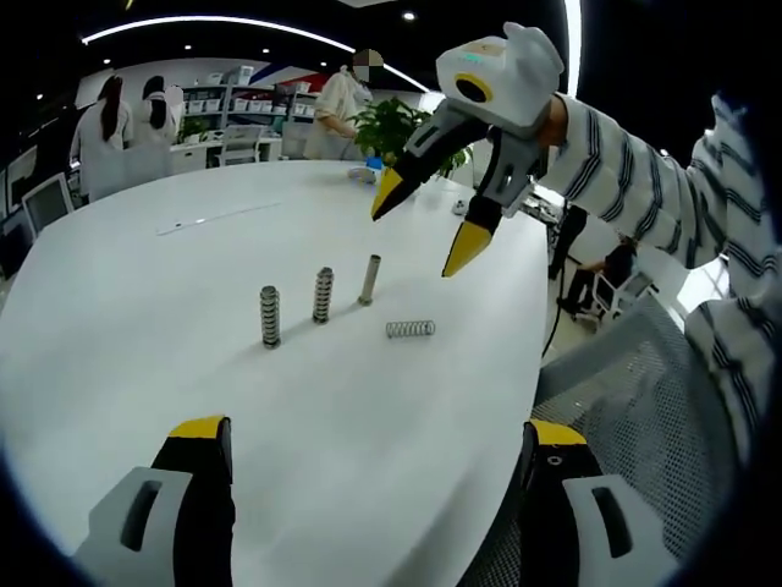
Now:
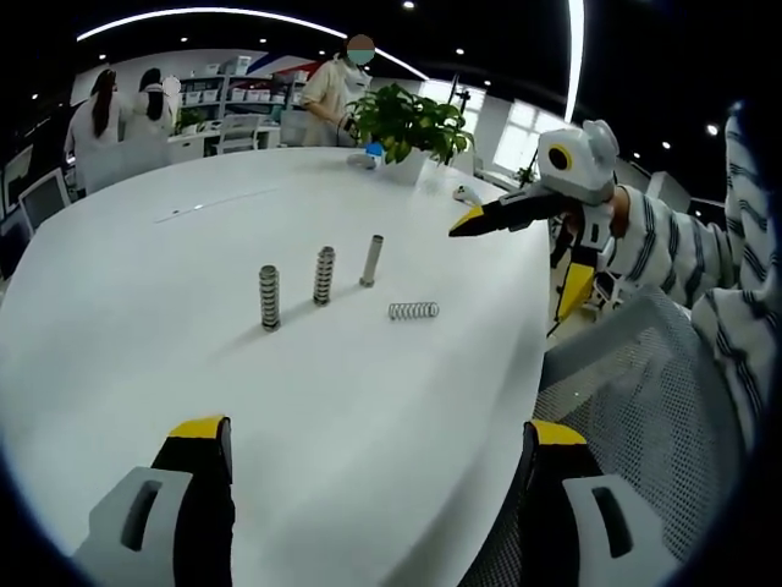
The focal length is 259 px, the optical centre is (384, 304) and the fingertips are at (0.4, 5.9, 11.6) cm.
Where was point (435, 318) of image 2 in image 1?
[431, 336]
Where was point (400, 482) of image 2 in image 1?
[397, 492]
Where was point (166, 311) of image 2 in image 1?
[168, 325]
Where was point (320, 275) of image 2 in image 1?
[319, 295]
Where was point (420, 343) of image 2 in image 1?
[417, 361]
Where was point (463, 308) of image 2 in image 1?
[459, 326]
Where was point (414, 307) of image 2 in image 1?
[411, 325]
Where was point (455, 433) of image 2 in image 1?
[451, 446]
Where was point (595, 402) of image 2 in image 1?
[589, 418]
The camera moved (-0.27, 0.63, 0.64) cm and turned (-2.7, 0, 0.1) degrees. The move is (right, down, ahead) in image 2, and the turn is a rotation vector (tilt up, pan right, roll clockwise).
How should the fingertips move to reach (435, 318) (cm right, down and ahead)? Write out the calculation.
Same point in image 1: (431, 336)
Lens distortion: small
With the camera's turn undone = (431, 336) rotated by (2.7, 0, -0.1) degrees = (431, 324)
Parallax in y = 324 - 318 = 6 px, too small to triangulate
Estimated depth: about 27.2 cm
Right of the camera = (x - centre x) * depth / focal length = (435 - 384) * 27.2 / 259 = 5.4 cm
Down from the camera = (y - centre y) * depth / focal length = (318 - 304) * 27.2 / 259 = 1.5 cm
From the fingertips = (right, down, depth) - fingertips = (5.4, 1.5, 27.2) - (0.4, 5.9, 11.6) = (5.0, -4.4, 15.6) cm
Between the fingers? no
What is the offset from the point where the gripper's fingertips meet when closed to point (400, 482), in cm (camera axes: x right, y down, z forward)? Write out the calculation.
Same point in image 1: (397, 492)
Lens distortion: too large to triangulate
Estimated depth: about 13.7 cm
Right of the camera: about 1.0 cm
Down from the camera: about 11.4 cm
From the fingertips = (right, down, depth) - fingertips = (1.0, 11.4, 13.7) - (0.4, 5.9, 11.6) = (0.6, 5.5, 2.1) cm
Between the fingers? no
